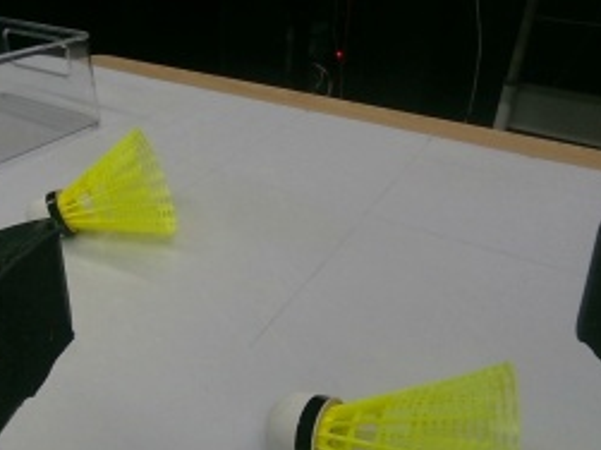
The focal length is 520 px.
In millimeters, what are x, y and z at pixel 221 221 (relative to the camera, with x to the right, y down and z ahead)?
(-49, -2, 318)

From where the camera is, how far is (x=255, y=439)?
191 mm

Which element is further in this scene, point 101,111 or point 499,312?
point 101,111

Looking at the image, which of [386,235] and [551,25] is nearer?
[386,235]

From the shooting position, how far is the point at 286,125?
17.78 inches

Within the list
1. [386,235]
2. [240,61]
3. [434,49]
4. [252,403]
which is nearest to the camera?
[252,403]

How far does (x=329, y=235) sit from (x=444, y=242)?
67mm

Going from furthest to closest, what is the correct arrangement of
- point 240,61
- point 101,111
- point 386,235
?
point 240,61
point 101,111
point 386,235

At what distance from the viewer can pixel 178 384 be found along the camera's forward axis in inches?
8.28

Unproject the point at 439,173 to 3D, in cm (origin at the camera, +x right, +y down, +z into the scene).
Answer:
(10.0, -3.7, 38.2)

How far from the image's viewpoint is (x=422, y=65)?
1.655 meters

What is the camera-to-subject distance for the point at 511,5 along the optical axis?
4.739ft

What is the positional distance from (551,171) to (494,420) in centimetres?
30.5

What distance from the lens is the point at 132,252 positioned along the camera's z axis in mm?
287

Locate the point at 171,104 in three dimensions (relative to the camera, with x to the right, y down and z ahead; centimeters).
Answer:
(-12.3, -11.5, 49.0)

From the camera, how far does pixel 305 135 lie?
0.436 metres

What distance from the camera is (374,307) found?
0.841ft

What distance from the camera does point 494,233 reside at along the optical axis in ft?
1.039

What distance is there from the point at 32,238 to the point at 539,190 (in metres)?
0.356

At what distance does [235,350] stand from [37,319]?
16.0cm

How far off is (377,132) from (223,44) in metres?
1.467

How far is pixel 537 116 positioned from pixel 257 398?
1.546 meters
